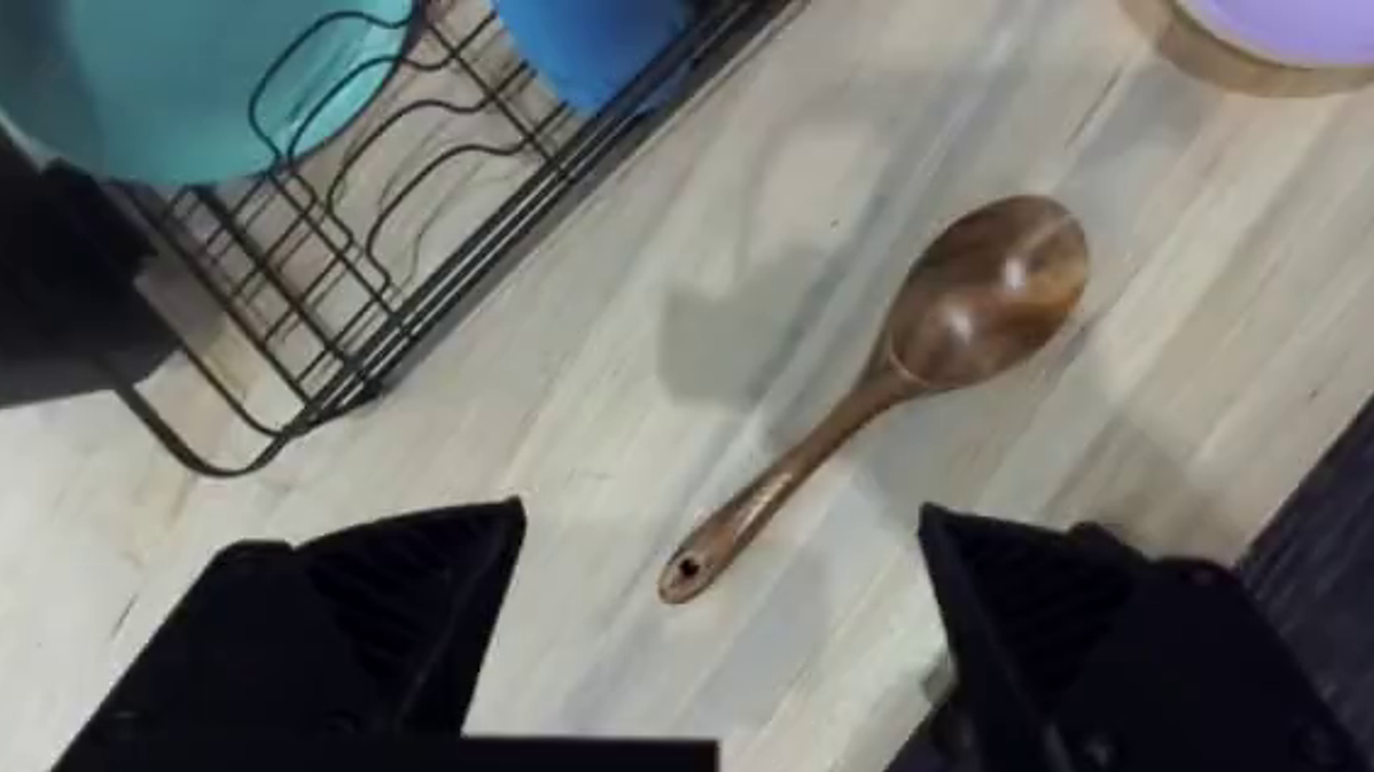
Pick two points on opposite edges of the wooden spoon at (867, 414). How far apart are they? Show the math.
True size ≈ 25.6 cm
Edge pixels: (679, 602), (1069, 213)
Apparent size = √((1069 - 679)² + (602 - 213)²) = 551 px
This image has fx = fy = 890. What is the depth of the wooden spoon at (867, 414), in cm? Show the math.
Depth = focal length · true size / apparent size = 890 · 25.6 / 551 = 41.4 cm
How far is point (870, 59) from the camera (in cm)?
40.6
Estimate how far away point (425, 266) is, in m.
0.449
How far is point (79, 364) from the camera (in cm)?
38.1
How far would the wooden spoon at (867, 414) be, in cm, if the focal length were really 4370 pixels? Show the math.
Depth = focal length · true size / apparent size = 4370 · 25.6 / 551 = 203.0 cm
